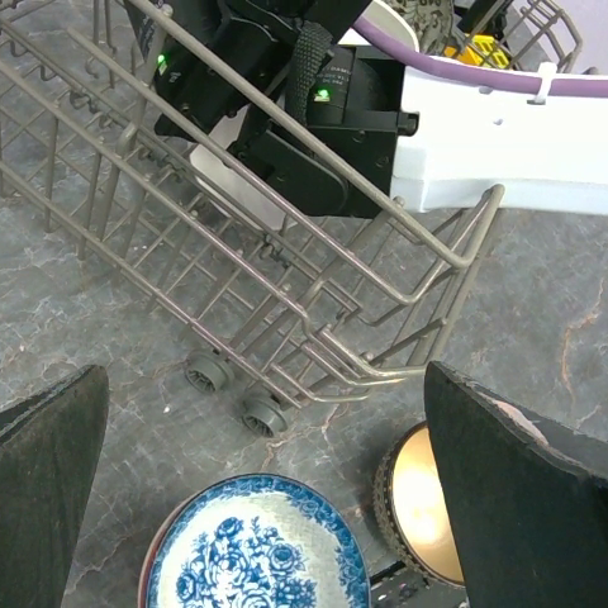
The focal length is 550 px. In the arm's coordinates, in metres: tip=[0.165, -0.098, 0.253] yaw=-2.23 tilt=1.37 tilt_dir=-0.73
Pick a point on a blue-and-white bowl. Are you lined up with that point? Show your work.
Blue-and-white bowl: pixel (260, 550)
Going straight down, the gripper lands at: (137, 500)
Offset right in the picture ~ 0.067 m
Offset up in the picture ~ -0.031 m
Picture right, in the arm's axes = (cos(yaw), sin(yaw)) = (cos(-2.23), sin(-2.23)) = (-0.612, -0.790)
Picture up, in the arm's axes = (-sin(yaw), cos(yaw)) = (0.790, -0.612)
Move = offset right * picture right + offset up * picture up = 0.067 * (-0.612, -0.790) + (-0.031) * (0.790, -0.612) = (-0.065, -0.034) m
Target = tip + move = (0.165, -0.098) + (-0.065, -0.034) = (0.100, -0.132) m
Distance to move = sqrt((-0.065)**2 + (-0.034)**2) = 0.073 m
Lined up (within 0.02 m)? 0.073 >= 0.02, so no
